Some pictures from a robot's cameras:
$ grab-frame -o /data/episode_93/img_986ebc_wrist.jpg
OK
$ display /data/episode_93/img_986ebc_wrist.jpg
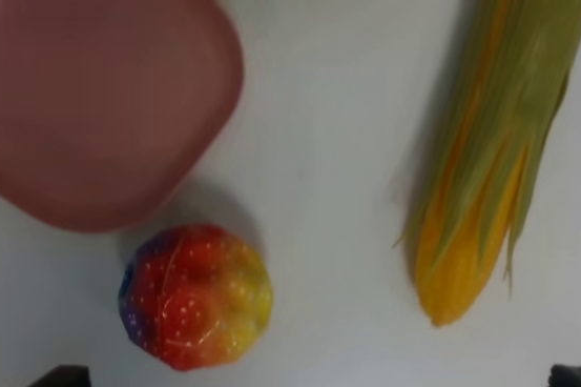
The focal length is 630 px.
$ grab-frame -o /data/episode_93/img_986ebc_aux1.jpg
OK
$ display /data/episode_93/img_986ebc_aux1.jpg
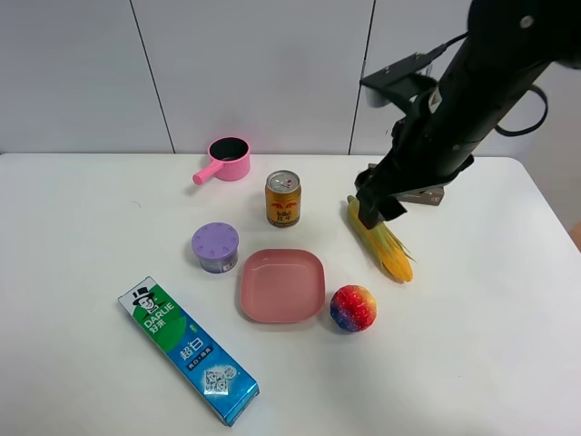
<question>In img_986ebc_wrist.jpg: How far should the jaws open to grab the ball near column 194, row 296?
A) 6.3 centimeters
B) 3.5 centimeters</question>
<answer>A</answer>
